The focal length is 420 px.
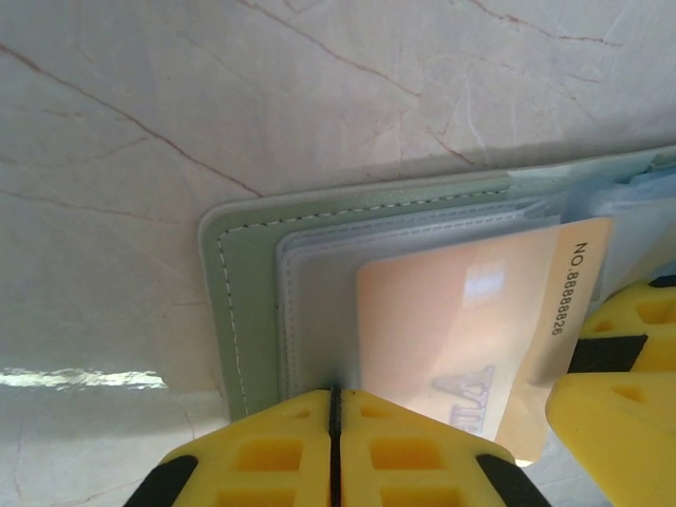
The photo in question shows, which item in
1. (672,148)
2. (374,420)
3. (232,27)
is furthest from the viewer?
(672,148)

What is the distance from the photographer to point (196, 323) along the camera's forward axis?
7.4cm

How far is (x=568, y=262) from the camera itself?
86mm

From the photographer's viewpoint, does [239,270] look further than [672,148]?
No

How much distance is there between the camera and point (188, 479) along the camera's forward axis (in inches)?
2.22

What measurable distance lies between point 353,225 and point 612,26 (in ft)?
0.20

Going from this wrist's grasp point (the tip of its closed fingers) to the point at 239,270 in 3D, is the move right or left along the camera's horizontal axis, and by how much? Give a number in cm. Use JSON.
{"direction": "left", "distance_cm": 1.7}

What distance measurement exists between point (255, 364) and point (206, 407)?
1.6 centimetres

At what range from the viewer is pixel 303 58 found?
0.06m

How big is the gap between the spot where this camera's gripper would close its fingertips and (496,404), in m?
0.04

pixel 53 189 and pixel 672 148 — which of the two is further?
pixel 672 148

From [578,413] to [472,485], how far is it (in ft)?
0.17

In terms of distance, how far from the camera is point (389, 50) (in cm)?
6.1

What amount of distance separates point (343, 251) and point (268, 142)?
23 mm

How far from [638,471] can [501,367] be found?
0.103ft

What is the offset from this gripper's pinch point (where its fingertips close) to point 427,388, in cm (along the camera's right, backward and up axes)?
(2.1, -0.4, 0.4)

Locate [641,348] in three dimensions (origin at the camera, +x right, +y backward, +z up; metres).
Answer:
(0.075, -0.099, -0.023)

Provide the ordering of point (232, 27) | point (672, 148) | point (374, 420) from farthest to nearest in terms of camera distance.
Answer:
point (672, 148), point (374, 420), point (232, 27)

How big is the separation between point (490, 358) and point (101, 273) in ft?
0.27

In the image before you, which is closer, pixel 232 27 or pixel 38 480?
pixel 232 27

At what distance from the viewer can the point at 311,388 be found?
0.284ft

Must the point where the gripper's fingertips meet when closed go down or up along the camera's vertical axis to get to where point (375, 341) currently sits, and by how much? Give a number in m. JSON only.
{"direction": "up", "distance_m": 0.017}

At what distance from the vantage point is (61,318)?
0.06m

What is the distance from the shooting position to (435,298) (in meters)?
0.08

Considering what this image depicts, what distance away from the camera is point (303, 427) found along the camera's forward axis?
7.1 cm

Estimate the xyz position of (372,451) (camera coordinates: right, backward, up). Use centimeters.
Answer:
(0.7, -6.7, -3.2)

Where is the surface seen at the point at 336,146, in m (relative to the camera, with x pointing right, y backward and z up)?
(0.001, -0.066, 0.017)
